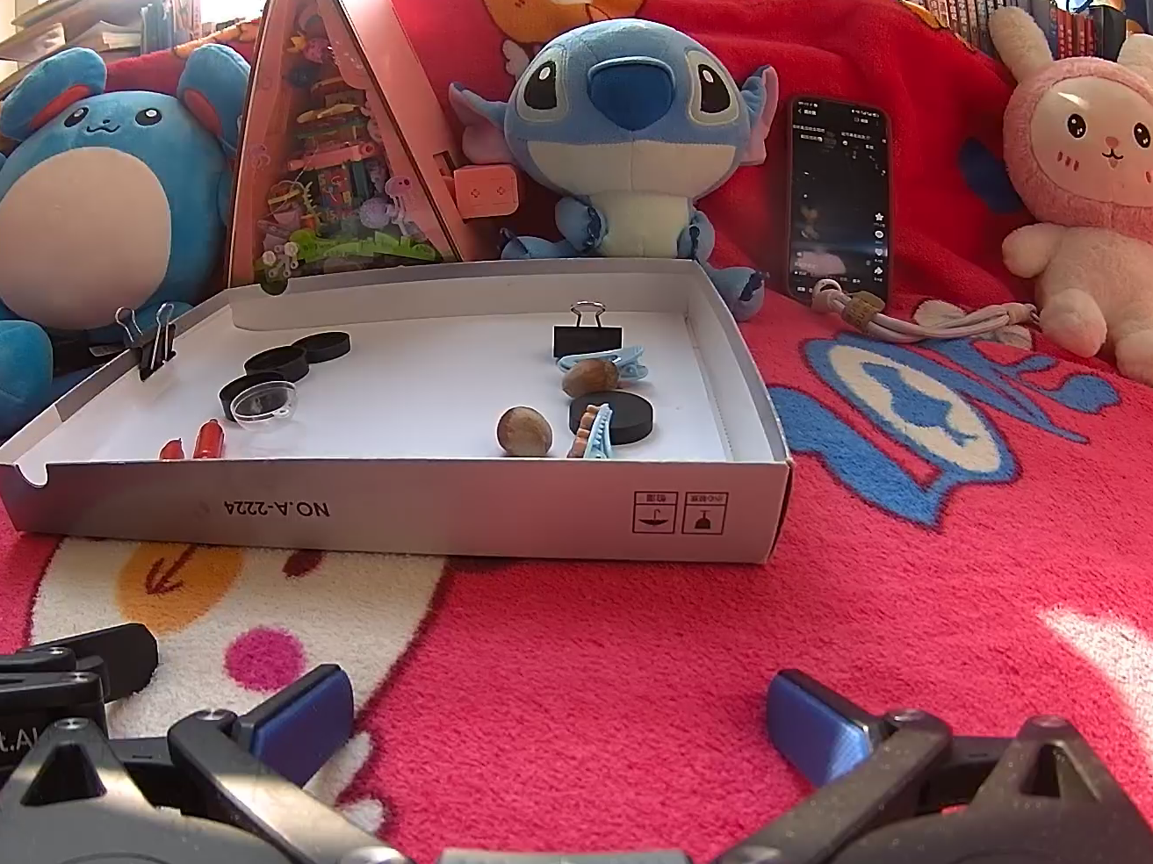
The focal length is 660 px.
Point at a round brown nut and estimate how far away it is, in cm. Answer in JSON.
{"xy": [527, 436], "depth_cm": 22.5}
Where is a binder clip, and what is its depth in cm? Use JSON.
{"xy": [580, 338], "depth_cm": 30.6}
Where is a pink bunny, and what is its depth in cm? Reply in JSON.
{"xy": [1098, 274], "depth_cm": 32.8}
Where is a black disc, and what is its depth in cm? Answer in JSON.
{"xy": [629, 409], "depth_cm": 26.0}
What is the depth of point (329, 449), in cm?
25.3
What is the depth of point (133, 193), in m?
0.313
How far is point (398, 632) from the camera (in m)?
0.174
